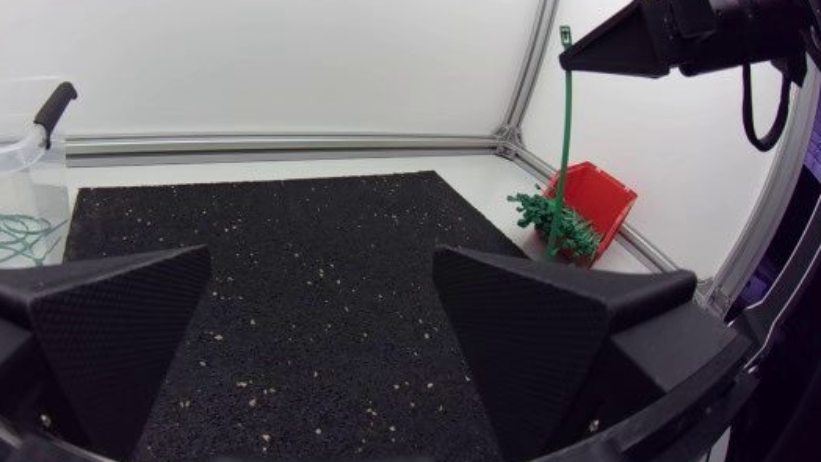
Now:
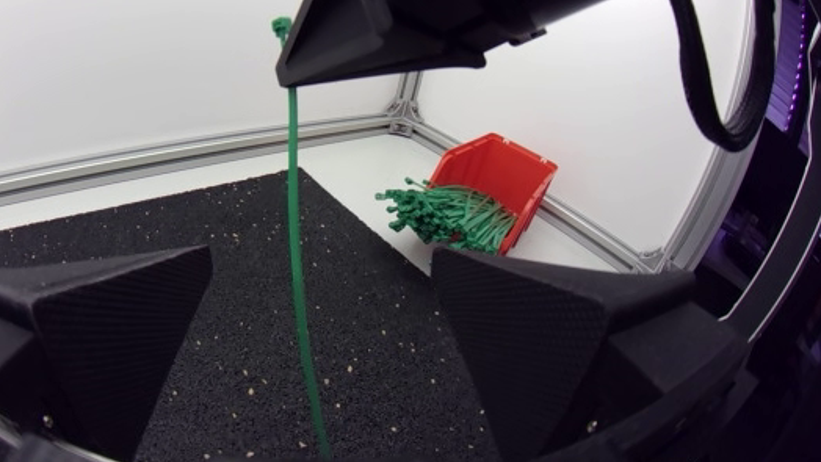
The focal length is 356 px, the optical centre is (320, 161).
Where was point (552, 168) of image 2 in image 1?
[633, 196]
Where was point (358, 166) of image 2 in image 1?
[475, 177]
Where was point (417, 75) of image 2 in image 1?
[525, 105]
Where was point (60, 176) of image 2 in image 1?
[221, 146]
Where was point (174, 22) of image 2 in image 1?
[343, 28]
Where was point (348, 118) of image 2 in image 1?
[465, 135]
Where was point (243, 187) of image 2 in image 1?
[391, 180]
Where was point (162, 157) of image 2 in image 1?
[317, 144]
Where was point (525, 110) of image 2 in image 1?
[613, 145]
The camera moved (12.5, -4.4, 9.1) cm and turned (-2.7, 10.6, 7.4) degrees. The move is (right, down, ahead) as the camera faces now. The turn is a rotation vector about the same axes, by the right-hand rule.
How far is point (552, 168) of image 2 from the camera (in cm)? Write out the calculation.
Match in image 1: (633, 196)
Lens distortion: too large to triangulate
Estimated depth ~ 51.1 cm
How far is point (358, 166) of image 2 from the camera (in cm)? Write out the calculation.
Match in image 1: (475, 177)
Lens distortion: too large to triangulate
Estimated depth ~ 66.8 cm
